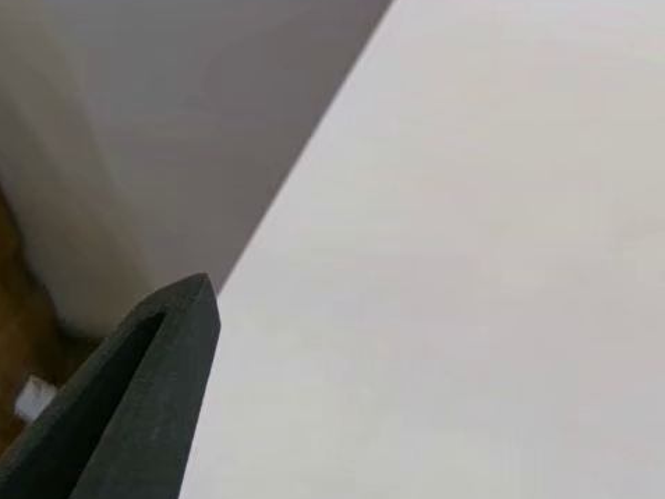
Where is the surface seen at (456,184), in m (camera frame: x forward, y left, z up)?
(0.488, -0.068, 0.035)

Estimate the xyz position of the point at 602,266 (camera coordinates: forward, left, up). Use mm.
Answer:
(427, -132, -8)

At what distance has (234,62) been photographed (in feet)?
3.035

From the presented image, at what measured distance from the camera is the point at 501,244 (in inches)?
17.57

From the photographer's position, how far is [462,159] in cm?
50.5

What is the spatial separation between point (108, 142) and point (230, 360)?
70.4cm

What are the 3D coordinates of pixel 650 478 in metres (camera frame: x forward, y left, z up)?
(0.333, -0.124, -0.090)

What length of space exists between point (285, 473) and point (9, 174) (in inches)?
35.67

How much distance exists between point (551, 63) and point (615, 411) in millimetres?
282

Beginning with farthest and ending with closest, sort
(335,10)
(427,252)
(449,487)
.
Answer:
(335,10)
(427,252)
(449,487)

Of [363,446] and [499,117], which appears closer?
[363,446]

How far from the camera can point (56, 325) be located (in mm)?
1354

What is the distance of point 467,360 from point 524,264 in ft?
0.224

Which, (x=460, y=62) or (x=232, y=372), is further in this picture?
(x=460, y=62)

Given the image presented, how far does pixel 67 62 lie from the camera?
100.9cm

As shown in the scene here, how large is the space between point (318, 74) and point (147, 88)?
0.196 metres

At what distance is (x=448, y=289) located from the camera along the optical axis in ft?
1.404

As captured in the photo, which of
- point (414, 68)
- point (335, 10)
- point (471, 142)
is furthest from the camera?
point (335, 10)

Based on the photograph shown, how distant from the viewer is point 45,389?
1316mm

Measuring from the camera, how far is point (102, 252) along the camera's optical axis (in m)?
1.215

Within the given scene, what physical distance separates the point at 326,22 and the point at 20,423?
759mm

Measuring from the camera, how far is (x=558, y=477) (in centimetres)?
33.9

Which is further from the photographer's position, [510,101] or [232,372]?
[510,101]
